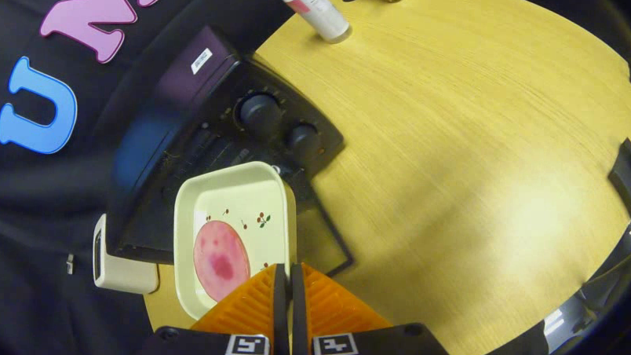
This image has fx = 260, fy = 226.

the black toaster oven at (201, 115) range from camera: 20.0 centimeters
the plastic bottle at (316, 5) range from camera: 33.3 centimeters
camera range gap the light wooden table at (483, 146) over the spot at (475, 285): 4.2 centimeters
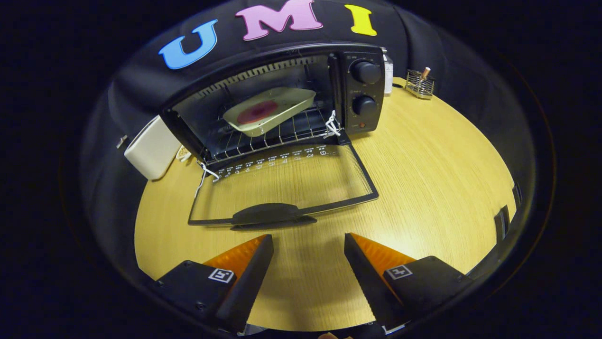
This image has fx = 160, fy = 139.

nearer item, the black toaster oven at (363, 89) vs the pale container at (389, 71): the black toaster oven
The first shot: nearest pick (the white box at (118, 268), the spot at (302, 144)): the spot at (302, 144)
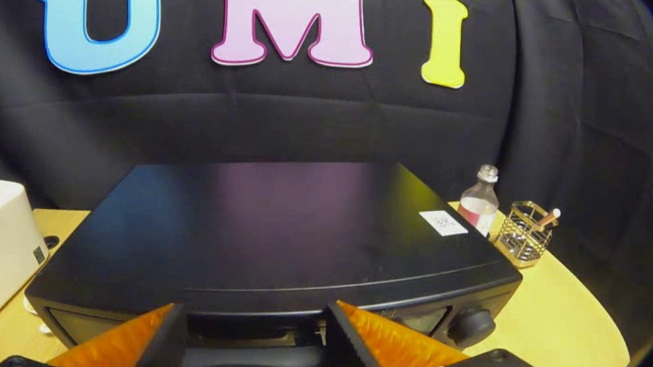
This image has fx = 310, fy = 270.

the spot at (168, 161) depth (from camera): 61.3 centimeters
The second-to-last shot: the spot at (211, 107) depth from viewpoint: 26.2 centimeters
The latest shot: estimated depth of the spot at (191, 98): 57.7 centimeters
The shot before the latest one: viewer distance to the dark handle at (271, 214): 16.8 centimeters
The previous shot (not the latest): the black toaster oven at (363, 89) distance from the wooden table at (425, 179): 17.9 centimeters
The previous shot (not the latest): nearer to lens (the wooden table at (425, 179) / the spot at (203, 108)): the wooden table at (425, 179)
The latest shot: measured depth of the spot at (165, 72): 53.6 centimeters
